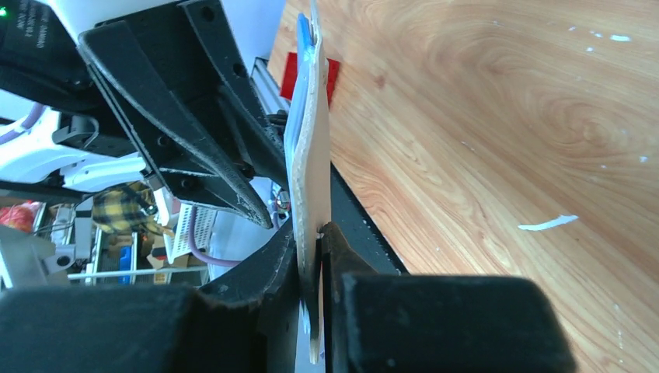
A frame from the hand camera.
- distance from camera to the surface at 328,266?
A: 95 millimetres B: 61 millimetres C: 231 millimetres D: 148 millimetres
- A
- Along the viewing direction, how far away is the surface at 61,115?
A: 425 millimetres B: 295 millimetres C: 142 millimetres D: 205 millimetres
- B
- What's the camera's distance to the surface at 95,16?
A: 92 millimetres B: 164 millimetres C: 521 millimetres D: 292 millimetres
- B
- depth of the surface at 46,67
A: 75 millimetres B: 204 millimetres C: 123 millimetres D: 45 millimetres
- B
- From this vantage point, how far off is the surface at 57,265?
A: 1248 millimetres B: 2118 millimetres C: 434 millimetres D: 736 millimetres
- D
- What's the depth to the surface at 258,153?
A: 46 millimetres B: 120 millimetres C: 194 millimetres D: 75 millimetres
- C
